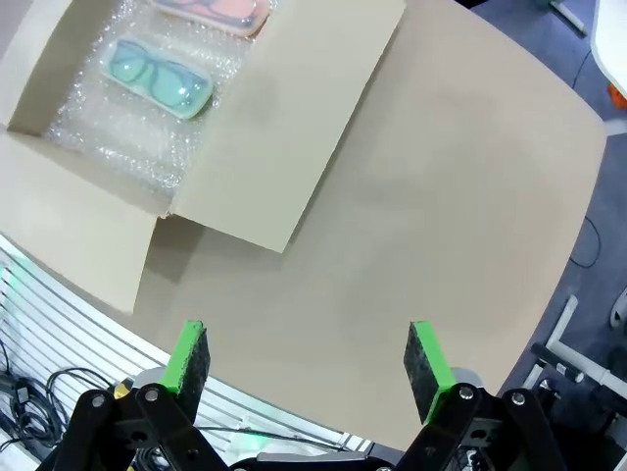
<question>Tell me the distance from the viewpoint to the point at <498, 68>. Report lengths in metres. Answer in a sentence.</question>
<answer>The range from the camera to the point at <498, 68> is 0.397 m.</answer>
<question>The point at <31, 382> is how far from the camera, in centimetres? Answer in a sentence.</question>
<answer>The distance between the lens and the point at <31, 382> is 56.6 cm.</answer>
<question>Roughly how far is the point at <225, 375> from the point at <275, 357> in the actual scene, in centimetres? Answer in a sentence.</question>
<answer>The 3D distance between the point at <225, 375> and the point at <275, 357> comes to 7.2 cm.</answer>
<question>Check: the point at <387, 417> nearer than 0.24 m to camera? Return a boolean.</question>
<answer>false</answer>
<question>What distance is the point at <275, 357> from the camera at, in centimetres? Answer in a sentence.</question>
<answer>Relative to the camera, the point at <275, 357> sits at a depth of 42.6 cm.</answer>
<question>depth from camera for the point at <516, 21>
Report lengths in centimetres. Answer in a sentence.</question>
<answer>The point at <516, 21> has a depth from the camera of 120.9 cm.</answer>
